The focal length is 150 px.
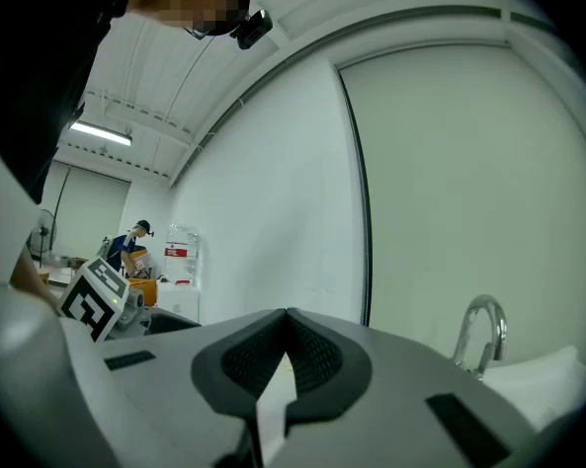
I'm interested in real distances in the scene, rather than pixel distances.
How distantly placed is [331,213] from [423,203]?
1.077ft

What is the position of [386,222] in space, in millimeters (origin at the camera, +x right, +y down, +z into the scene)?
(327, -41, 473)

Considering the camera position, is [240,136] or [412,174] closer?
[412,174]

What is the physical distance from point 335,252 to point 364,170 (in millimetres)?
392

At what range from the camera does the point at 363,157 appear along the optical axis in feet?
1.89

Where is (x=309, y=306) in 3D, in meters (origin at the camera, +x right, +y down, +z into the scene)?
(0.052, 0.220, 0.423)

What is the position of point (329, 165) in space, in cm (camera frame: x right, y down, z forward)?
(12.8, -24.1, 49.2)

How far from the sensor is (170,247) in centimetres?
88.5

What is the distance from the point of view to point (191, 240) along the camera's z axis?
1.01 m

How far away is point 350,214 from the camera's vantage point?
1.351ft

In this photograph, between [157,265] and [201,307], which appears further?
[157,265]

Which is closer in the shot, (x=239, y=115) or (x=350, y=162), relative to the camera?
(x=350, y=162)

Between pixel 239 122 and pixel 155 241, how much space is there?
3.41m

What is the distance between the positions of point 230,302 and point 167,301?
0.54 m

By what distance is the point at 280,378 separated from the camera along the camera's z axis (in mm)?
333

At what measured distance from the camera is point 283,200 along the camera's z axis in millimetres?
591

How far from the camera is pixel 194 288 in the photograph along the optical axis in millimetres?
944

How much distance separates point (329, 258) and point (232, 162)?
103.5 centimetres

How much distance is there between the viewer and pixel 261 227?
641 millimetres

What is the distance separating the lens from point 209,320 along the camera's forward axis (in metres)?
0.79

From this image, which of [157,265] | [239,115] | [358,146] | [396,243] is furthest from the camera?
[157,265]

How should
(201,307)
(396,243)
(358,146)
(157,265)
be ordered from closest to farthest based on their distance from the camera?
1. (396,243)
2. (358,146)
3. (201,307)
4. (157,265)

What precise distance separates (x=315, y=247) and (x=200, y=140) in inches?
95.74
